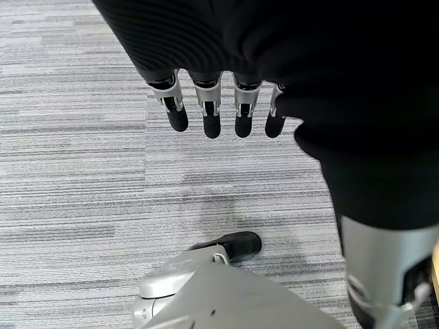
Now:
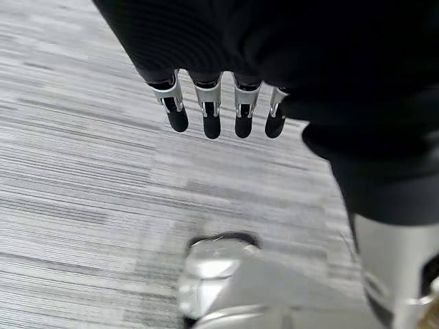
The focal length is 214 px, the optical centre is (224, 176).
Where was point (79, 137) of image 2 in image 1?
[66, 155]
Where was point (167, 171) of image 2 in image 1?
[162, 170]
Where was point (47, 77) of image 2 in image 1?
[19, 102]
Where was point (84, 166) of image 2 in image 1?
[78, 183]
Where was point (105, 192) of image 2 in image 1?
[106, 204]
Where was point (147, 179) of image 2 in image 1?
[144, 182]
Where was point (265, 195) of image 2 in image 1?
[268, 170]
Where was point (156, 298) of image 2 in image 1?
hidden
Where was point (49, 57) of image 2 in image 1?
[15, 81]
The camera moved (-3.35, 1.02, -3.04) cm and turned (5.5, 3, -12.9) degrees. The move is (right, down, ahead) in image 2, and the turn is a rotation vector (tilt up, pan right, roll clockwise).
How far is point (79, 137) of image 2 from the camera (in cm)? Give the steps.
Match in image 1: (66, 155)
Lens distortion: small
Corrected for the turn = (66, 155) rotated by (-5.5, -3, 12.9) degrees = (57, 138)
Disparity in x = 57 - 79 = -22 px
Pixels from centre = 57 - 224 = -167 px
Depth = (focal length · move right - pixels from centre · move ahead) / disparity = (214 · (-3.35) - (-167) · (-3.04)) / (-22) = (-716.9 - 507.68) / (-22) = -1224.58 / (-22) = 55.7 cm
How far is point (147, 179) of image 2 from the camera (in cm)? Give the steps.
Match in image 1: (144, 182)
Lens distortion: small
Corrected for the turn = (144, 182) rotated by (-5.5, -3, 12.9) degrees = (129, 183)
Disparity in x = 129 - 147 = -18 px
Pixels from centre = 129 - 224 = -95 px
Depth = (focal length · move right - pixels from centre · move ahead) / disparity = (214 · (-3.35) - (-95) · (-3.04)) / (-18) = (-716.9 - 288.8) / (-18) = -1005.7 / (-18) = 55.9 cm
